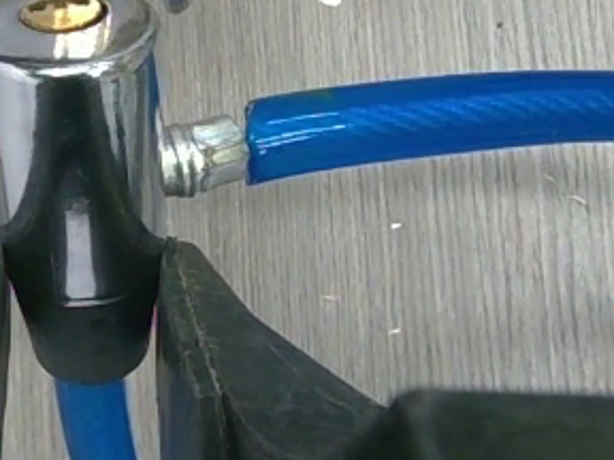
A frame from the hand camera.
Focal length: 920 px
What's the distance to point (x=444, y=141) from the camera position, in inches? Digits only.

6.0

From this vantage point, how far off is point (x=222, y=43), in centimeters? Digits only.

33.0

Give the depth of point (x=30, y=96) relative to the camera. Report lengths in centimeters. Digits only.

11.1

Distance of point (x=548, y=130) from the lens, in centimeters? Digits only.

16.0

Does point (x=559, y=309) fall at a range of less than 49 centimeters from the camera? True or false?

True

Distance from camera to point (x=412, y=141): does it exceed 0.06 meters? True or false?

True

